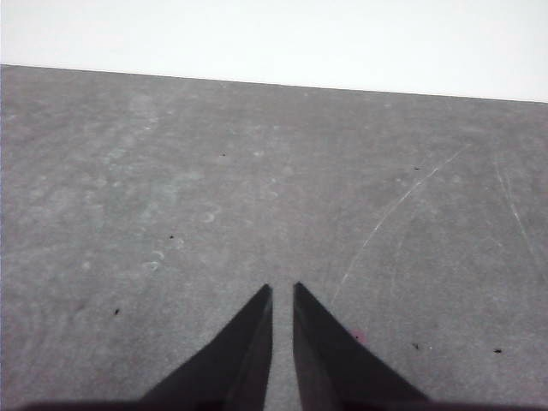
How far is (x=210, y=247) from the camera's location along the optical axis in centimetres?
32.1

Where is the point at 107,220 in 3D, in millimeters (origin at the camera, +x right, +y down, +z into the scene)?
(-153, 14, 341)

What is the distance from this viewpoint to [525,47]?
0.60 meters

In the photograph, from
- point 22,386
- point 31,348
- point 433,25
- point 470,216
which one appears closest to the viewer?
point 22,386

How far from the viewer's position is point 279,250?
1.057 feet

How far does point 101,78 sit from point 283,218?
1.654 ft

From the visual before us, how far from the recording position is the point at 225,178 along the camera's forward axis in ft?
1.36

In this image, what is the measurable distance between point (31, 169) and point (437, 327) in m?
0.41

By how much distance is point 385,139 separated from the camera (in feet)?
1.72

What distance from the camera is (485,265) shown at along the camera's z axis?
32.0 cm

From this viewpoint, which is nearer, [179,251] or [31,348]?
[31,348]

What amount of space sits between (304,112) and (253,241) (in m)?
0.32

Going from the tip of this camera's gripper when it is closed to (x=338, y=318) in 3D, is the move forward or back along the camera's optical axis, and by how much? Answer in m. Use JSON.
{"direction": "forward", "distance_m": 0.143}

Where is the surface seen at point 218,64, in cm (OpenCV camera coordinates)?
(-10.7, -24.2, 66.8)

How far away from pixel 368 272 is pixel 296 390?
116mm

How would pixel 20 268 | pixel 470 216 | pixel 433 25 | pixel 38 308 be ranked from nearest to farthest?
pixel 38 308 → pixel 20 268 → pixel 470 216 → pixel 433 25

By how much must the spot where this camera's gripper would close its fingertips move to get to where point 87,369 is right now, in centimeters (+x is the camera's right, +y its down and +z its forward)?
(-11.3, 6.6, 10.1)

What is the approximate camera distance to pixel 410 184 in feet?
1.39

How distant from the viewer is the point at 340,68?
65.2cm

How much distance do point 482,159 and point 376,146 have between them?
130 mm

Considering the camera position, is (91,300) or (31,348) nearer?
(31,348)

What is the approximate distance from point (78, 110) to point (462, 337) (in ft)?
1.81

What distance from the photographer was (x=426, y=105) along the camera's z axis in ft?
2.10

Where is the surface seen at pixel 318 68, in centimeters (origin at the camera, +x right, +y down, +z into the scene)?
(6.4, -23.0, 65.6)

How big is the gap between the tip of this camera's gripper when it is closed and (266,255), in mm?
194

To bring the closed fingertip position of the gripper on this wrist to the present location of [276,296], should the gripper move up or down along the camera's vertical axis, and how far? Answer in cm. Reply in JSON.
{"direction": "down", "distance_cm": 3.7}

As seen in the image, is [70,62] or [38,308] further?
[70,62]
